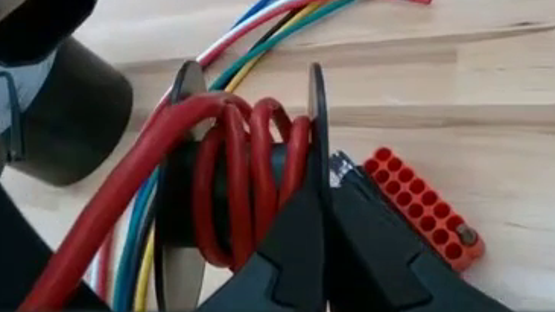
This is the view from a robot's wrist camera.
**Would it be wrong to deny that the small red ridged block at pixel 455,239 is to the right of the black cylinder at pixel 76,114, from the camera's perspective?**
yes

**Does the black cylinder at pixel 76,114 miss out on being the more distant of it and the small red ridged block at pixel 455,239 from the lens?**
no

**Going left to right through the image, is the black cylinder at pixel 76,114 the first of the black cylinder at pixel 76,114 and the small red ridged block at pixel 455,239 you would count?**
yes

**In pixel coordinates with the origin at the top-left and y increasing downward, which has the smaller y value: the black cylinder at pixel 76,114 or the small red ridged block at pixel 455,239?**
the black cylinder

